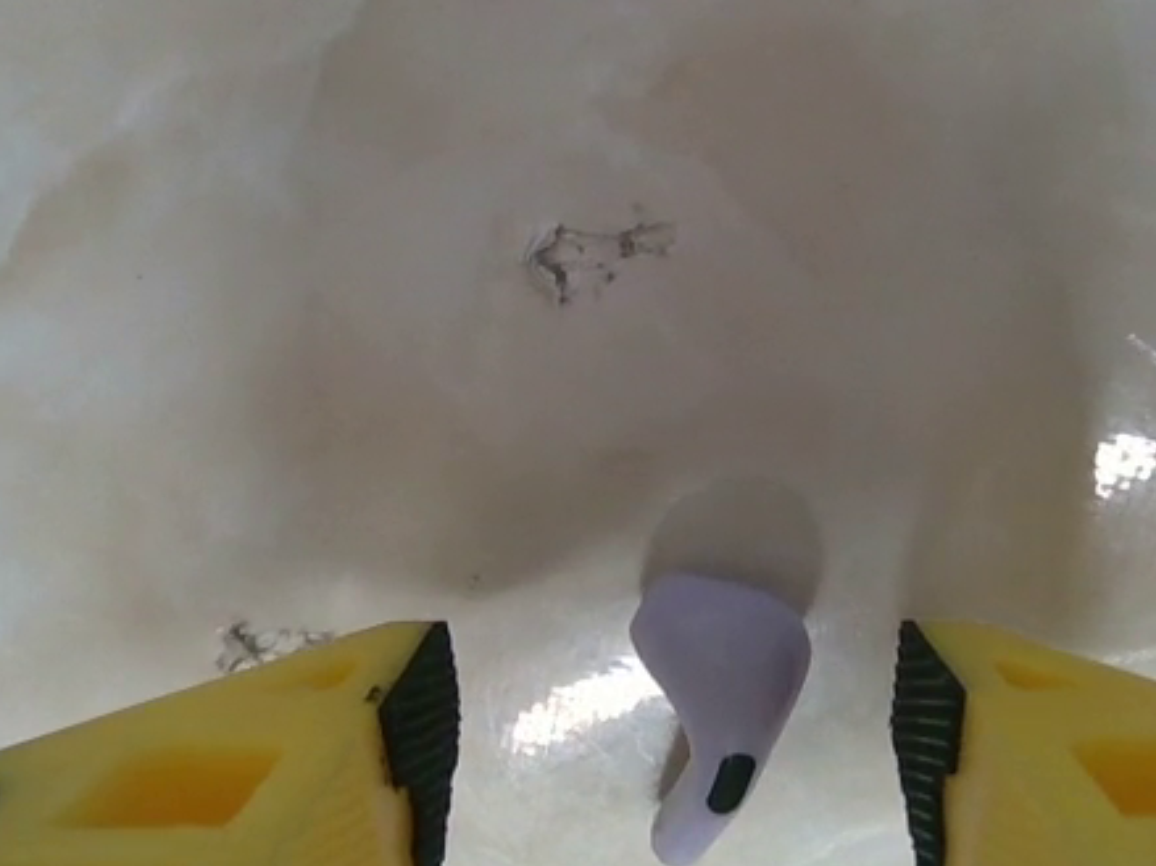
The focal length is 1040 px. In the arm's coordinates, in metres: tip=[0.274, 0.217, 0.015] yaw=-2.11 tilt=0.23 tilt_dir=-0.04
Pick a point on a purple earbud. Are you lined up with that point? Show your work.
Purple earbud: pixel (720, 680)
Spot straight below the gripper: (678, 673)
Offset right in the picture: about 0.004 m
Offset up in the picture: about 0.001 m
Picture right, in the arm's axes = (cos(yaw), sin(yaw)) = (cos(-2.11), sin(-2.11)) = (-0.513, -0.858)
Picture up, in the arm's axes = (-sin(yaw), cos(yaw)) = (0.858, -0.513)
Move = offset right * picture right + offset up * picture up = 0.004 * (-0.513, -0.858) + 0.001 * (0.858, -0.513) = (-0.001, -0.004) m
New position = tip + move = (0.274, 0.217) + (-0.001, -0.004) = (0.273, 0.213) m
Length of the move = sqrt((-0.001)^2 + (-0.004)^2) = 0.004 m
Lined up (within 0.02 m)? 0.004 < 0.02, so yes
